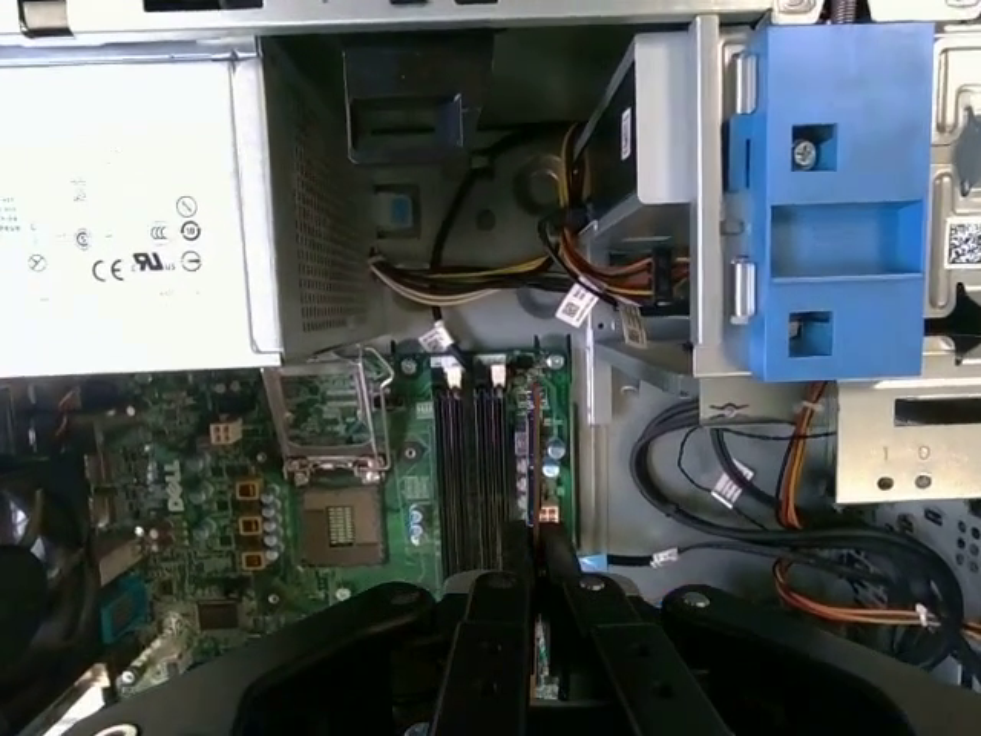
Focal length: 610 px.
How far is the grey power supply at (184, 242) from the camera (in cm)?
14.8
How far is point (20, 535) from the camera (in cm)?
22.0
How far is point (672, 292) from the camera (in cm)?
26.9
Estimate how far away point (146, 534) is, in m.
0.308
